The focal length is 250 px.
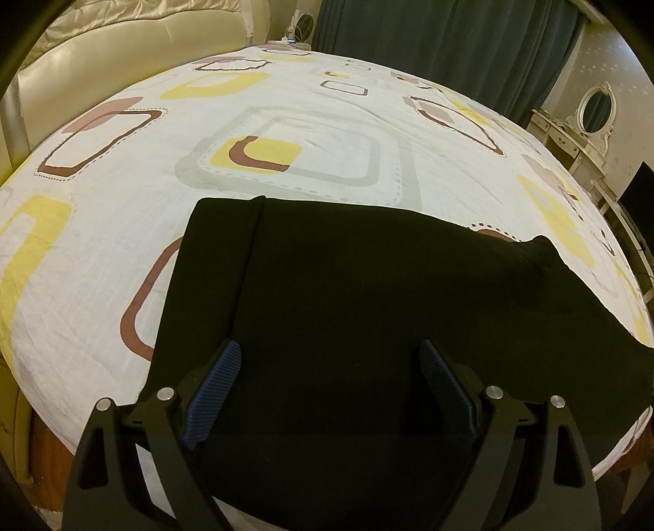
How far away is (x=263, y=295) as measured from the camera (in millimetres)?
118

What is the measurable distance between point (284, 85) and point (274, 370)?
0.531m

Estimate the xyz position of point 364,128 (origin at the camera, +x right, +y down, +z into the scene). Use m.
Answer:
(0.048, -0.204, 0.306)

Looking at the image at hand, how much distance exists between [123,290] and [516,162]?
27.91 inches

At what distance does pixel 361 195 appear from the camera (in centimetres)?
20.8

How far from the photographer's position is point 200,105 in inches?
11.88

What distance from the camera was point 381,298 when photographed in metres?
0.128

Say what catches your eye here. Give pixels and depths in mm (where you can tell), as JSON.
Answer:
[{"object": "white patterned sheet", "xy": [286, 123], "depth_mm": 280}, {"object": "padded cream headboard", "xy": [102, 53]}, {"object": "oval mirror", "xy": [593, 110]}]

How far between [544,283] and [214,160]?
0.333 m

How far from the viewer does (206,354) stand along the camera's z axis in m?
0.098

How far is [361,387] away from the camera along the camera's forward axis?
10.2 cm

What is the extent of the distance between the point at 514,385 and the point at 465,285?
74mm

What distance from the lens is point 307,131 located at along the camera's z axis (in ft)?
0.889

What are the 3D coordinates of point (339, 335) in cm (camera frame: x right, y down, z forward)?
(0.4, 2.9, 11.4)

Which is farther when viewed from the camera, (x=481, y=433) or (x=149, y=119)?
(x=149, y=119)

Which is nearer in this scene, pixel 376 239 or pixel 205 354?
pixel 205 354

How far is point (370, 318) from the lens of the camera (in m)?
0.121
